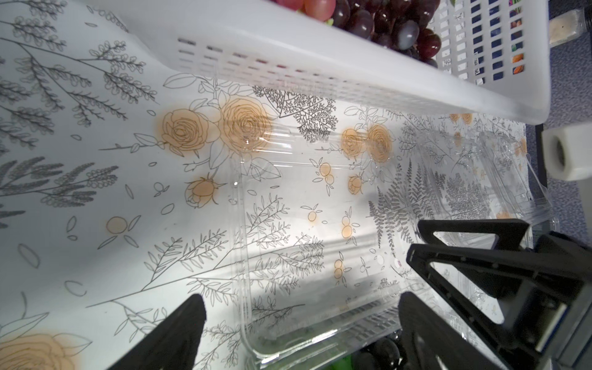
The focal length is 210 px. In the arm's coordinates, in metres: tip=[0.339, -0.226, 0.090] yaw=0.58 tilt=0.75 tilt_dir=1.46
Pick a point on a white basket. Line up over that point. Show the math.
White basket: at (249, 41)
Going straight down, the gripper lands at: (250, 263)
Offset right in the picture ≈ -0.034 m
Offset up in the picture ≈ 0.082 m
Picture right, in the arm's axes = (cos(yaw), sin(yaw)) = (cos(0.58), sin(0.58)) = (0.836, 0.548)
Picture up, in the arm's axes = (-sin(yaw), cos(yaw)) = (-0.548, 0.836)
Move = offset right × picture right + offset up × picture up = -0.034 × (0.836, 0.548) + 0.082 × (-0.548, 0.836) = (-0.073, 0.050) m
Target = tip + move = (0.339, -0.226) + (-0.073, 0.050) = (0.266, -0.176) m
Distance to move = √((-0.073)² + 0.050²) = 0.088 m
Lined up to begin with (within 0.02 m)? 0.088 ≥ 0.02, so no
